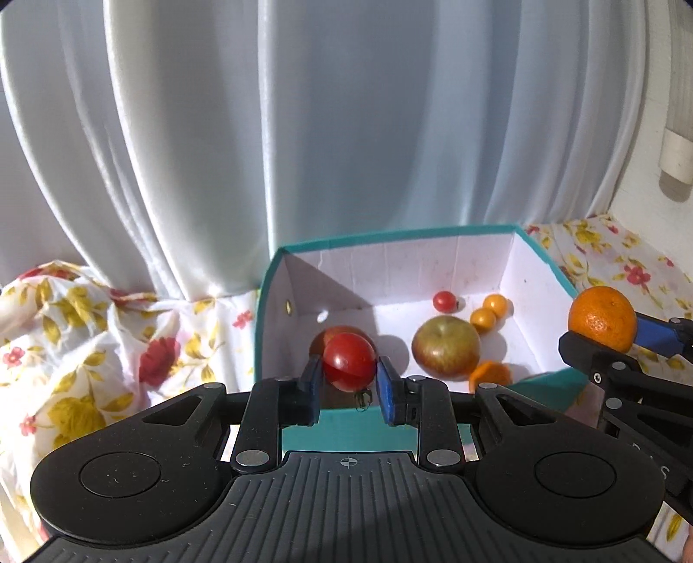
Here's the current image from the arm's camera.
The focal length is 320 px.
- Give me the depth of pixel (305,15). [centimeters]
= 24.1
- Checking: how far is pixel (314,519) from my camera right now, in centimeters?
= 4.5
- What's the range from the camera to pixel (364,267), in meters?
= 0.376
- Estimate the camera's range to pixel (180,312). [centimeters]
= 42.7
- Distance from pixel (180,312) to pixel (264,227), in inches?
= 7.0
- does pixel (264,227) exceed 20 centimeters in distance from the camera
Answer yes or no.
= yes
